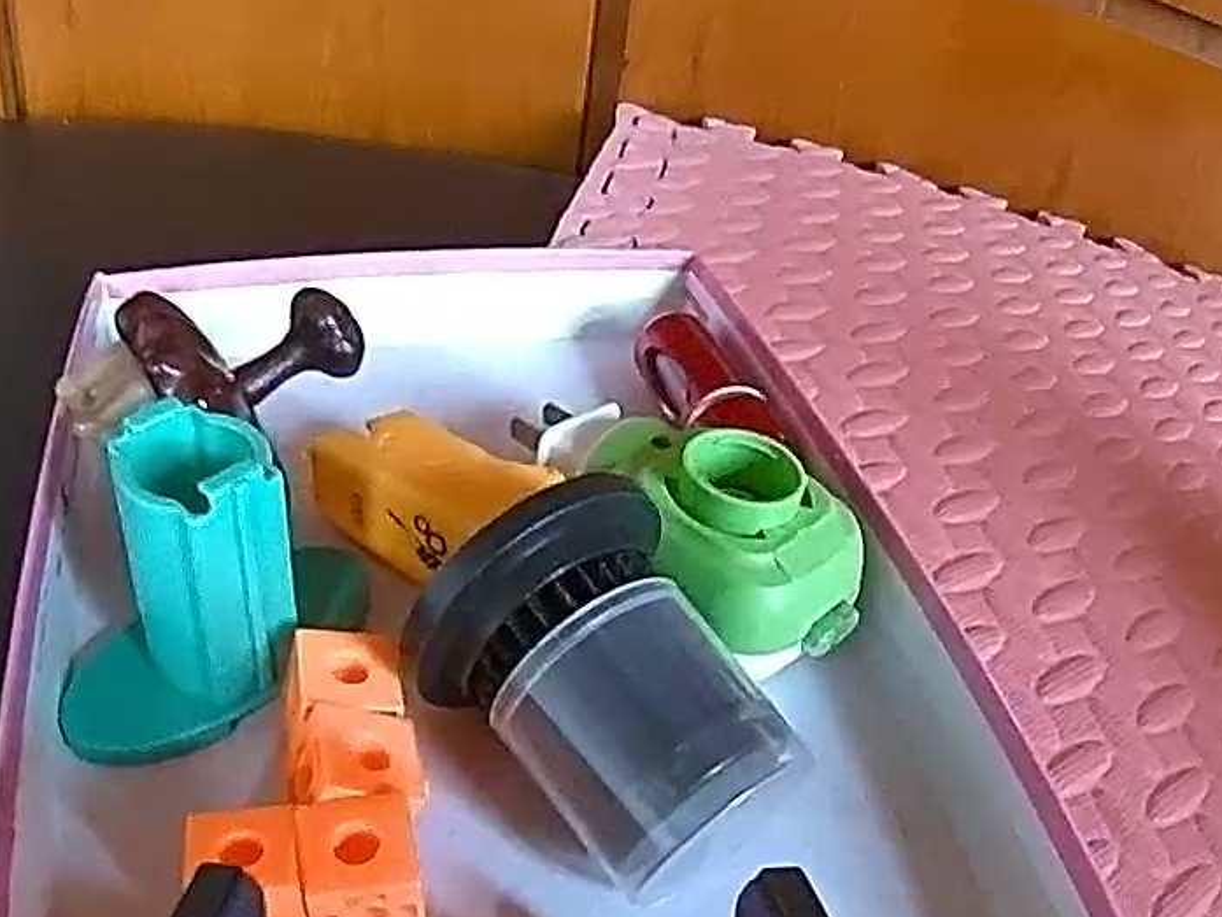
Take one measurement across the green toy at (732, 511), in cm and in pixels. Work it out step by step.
Physical size ≈ 6.4 cm
Endpoints: (660, 424), (838, 639)
Size in pixels = √((838 - 660)² + (639 - 424)²) = 279 px
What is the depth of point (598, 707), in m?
0.183
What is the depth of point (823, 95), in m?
0.494
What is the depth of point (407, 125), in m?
0.566
